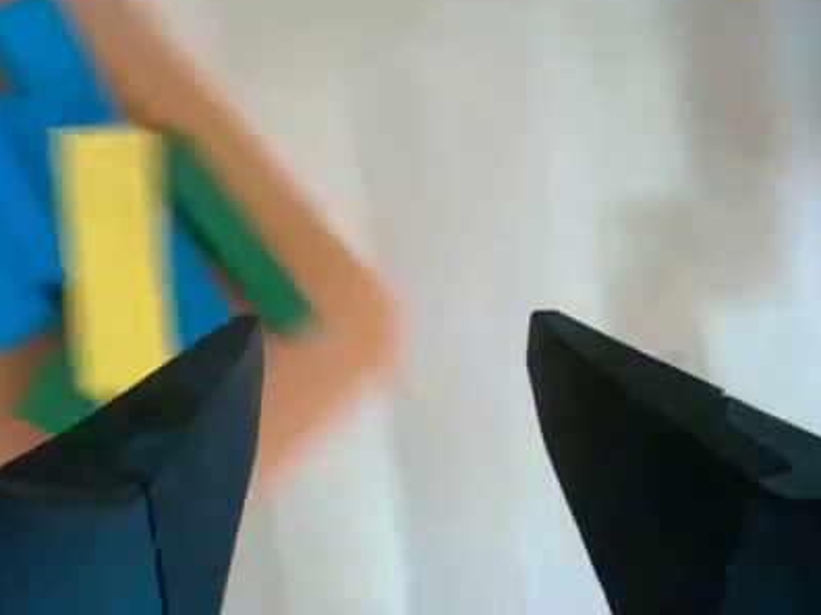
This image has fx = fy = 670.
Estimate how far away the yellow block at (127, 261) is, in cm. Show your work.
Real span ≈ 2.7 cm
Endpoints: (65, 266), (166, 259)
Span in pixels = √((166 - 65)² + (266 - 259)²) = 101 px
Distance from the camera = focal length · real span / span in pixels = 670 · 2.7 / 101 = 17.9 cm
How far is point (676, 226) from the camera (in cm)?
27.2
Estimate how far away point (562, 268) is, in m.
0.261
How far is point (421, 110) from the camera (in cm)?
24.9
